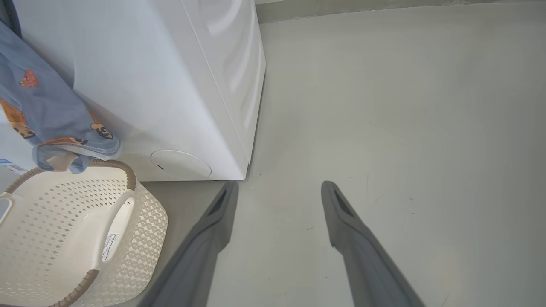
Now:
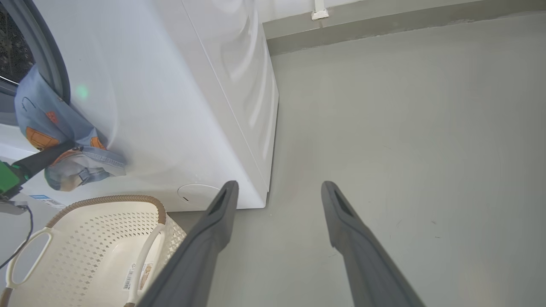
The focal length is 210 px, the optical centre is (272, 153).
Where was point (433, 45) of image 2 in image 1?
[428, 25]
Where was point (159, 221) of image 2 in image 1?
[128, 186]
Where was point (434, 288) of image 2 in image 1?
[407, 261]
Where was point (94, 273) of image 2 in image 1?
[62, 243]
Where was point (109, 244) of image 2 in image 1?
[78, 214]
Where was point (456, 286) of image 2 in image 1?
[429, 259]
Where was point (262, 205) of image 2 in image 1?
[242, 177]
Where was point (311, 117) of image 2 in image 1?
[298, 90]
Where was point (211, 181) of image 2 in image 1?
[189, 149]
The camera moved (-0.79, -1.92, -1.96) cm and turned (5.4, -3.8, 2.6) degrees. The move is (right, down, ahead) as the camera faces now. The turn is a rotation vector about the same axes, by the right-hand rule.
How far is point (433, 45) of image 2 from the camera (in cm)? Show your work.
Match in image 1: (428, 25)
Lens distortion: too large to triangulate
Estimated depth ≈ 69.9 cm
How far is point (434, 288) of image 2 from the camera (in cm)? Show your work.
Match in image 1: (407, 261)
Lens distortion: too large to triangulate
Estimated depth ≈ 29.3 cm
